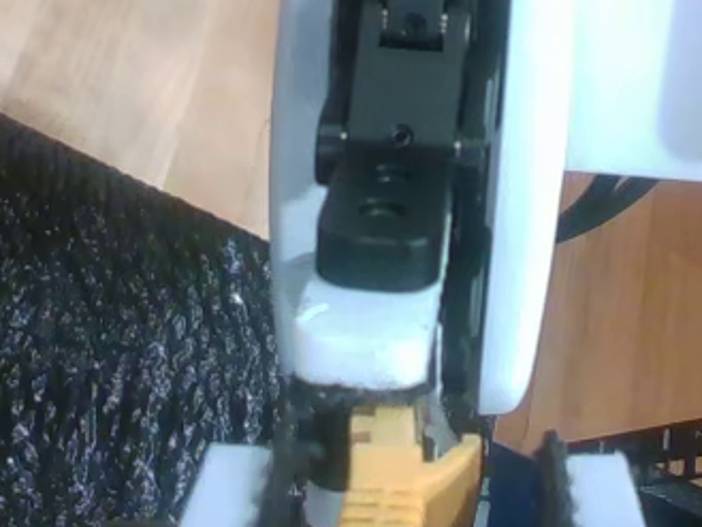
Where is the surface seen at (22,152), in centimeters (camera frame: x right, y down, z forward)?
(-12.7, -4.3, 51.1)

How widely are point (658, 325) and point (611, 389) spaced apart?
0.179 meters

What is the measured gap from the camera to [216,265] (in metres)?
0.555

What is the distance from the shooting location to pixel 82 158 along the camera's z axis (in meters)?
0.531

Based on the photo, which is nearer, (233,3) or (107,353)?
(107,353)

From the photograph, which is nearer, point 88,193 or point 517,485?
point 88,193

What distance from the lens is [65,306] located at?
1.668 feet

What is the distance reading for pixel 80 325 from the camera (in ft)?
1.675

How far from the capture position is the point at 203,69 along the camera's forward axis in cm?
69.7

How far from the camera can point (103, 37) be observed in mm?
665

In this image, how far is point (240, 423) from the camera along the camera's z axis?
545 millimetres

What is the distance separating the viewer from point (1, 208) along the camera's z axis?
19.73 inches

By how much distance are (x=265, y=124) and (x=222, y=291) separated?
7.13 inches

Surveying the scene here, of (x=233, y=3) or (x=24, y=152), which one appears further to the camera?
(x=233, y=3)

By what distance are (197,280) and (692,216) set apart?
1931mm

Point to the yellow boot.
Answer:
[393, 508]

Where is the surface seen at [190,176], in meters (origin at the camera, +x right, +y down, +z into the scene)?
(-0.082, -0.045, 0.672)

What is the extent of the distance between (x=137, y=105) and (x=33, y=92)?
0.180ft
